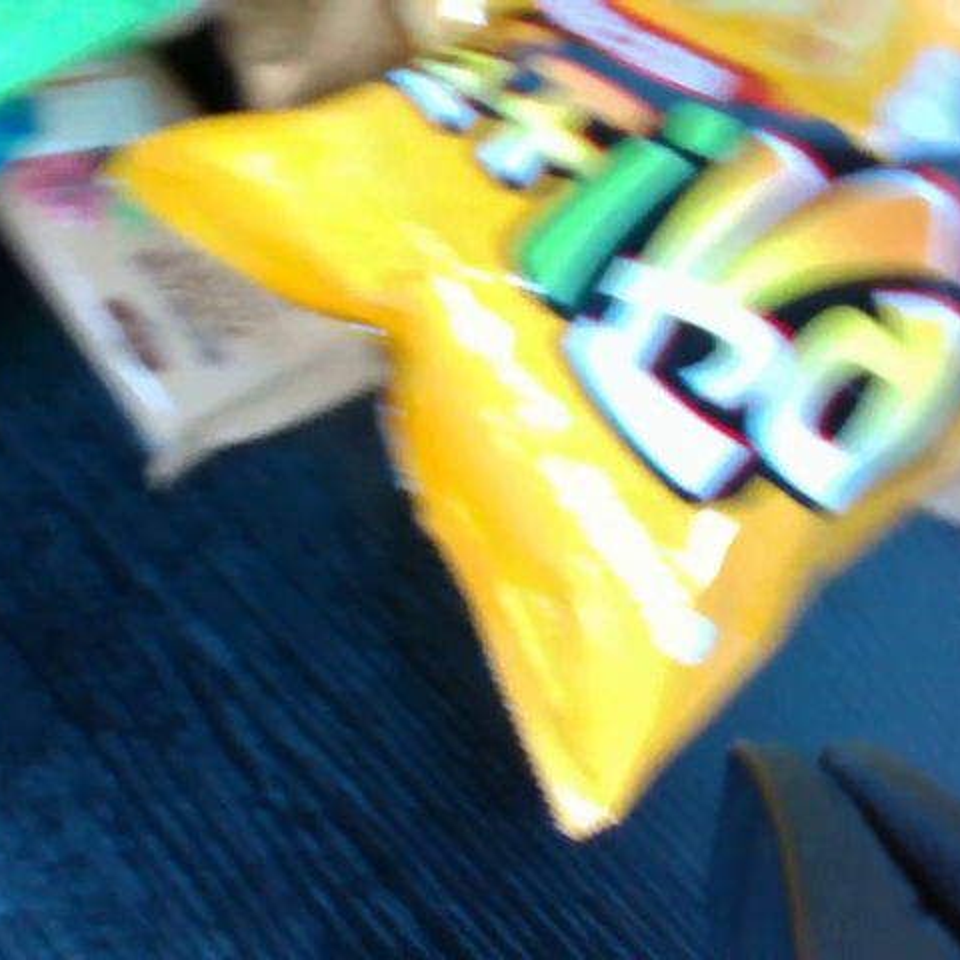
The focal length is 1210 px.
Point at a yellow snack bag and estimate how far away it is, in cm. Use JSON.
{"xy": [675, 319], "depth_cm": 22.4}
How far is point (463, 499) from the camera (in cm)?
24.6
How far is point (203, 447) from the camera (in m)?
0.281
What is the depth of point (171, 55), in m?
0.300
